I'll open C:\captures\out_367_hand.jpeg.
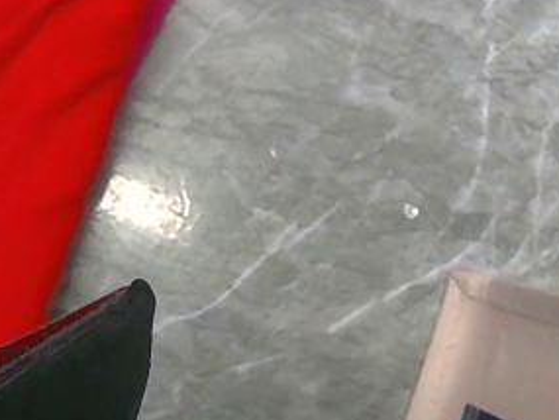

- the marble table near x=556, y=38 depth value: 14.7 in
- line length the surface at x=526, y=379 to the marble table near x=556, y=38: 7.1 in
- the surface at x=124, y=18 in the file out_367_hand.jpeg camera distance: 11.3 in
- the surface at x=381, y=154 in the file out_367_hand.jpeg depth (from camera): 13.9 in
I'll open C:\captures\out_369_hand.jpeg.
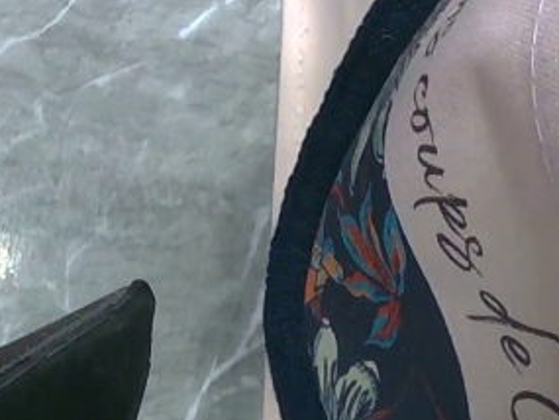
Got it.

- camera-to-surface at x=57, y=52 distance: 13.2 in
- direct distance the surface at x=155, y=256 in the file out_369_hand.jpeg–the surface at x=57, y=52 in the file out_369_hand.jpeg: 3.7 in
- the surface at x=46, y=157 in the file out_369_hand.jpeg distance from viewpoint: 12.8 in
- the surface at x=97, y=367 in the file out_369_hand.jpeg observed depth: 5.1 in
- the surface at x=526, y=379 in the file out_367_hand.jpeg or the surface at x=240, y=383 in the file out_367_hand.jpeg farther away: the surface at x=240, y=383 in the file out_367_hand.jpeg
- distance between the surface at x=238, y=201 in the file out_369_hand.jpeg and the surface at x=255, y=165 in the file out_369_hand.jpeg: 0.7 in
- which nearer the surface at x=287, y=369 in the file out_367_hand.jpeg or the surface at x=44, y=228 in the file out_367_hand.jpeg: the surface at x=44, y=228 in the file out_367_hand.jpeg
